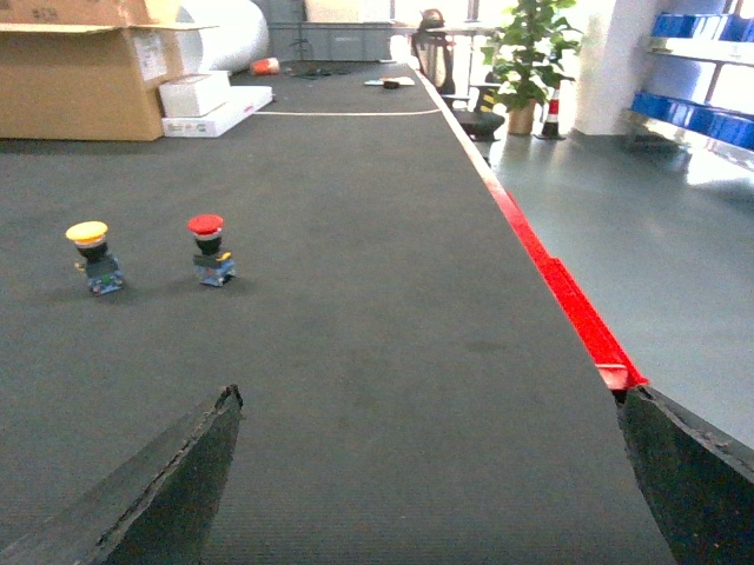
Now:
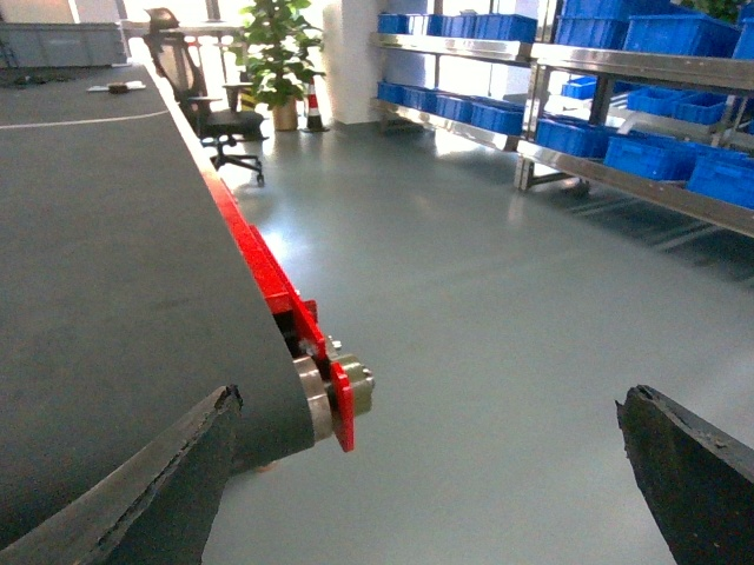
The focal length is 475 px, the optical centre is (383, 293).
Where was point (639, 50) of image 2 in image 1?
out of view
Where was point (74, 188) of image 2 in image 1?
[366, 183]
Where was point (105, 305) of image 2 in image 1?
[414, 329]
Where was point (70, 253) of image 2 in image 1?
[371, 256]
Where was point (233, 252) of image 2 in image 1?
[541, 291]
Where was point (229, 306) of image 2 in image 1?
[552, 367]
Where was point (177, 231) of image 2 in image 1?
[472, 250]
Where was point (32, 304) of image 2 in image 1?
[345, 310]
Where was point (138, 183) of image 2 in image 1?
[423, 186]
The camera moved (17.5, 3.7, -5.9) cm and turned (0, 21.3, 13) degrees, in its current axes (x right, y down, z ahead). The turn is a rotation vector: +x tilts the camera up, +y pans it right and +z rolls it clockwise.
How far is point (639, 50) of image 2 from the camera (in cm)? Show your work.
In image 1: out of view, so can't triangulate
Depth by eye ≈ 220.9 cm
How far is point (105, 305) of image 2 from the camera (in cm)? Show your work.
In image 1: (414, 329)
Lens distortion: small
Without the rotation = (414, 329) rotated by (0, -21.3, -13) degrees = (242, 343)
Parallax in x = 242 − 105 = 137 px
Pixels from centre = 242 − 383 = -141 px
Depth = (focal length × move right − pixels from centre × move ahead) / parallax = (475 × 17.5 − (-141) × (-5.9)) / 137 = (8312.5 − 831.9) / 137 = 7480.6 / 137 = 54.6 cm
